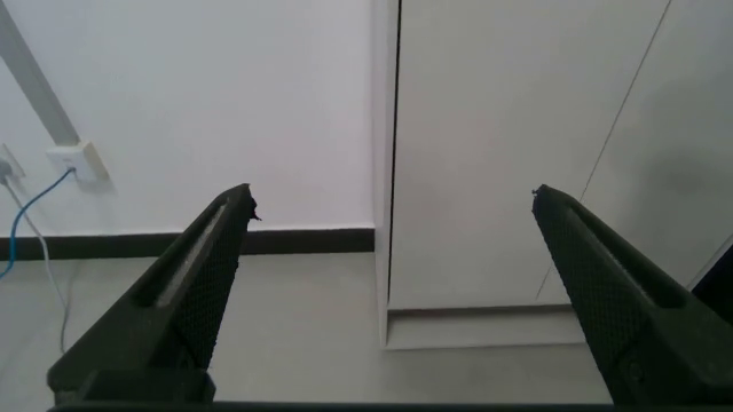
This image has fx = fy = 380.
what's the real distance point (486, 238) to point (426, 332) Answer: About 247 millimetres apart.
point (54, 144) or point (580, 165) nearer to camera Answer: point (580, 165)
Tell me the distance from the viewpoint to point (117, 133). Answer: Around 633 millimetres.
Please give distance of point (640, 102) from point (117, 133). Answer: Around 746 millimetres.
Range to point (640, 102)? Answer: I'd say 362 millimetres.
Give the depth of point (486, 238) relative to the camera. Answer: Point (486, 238) sits about 473 millimetres away.
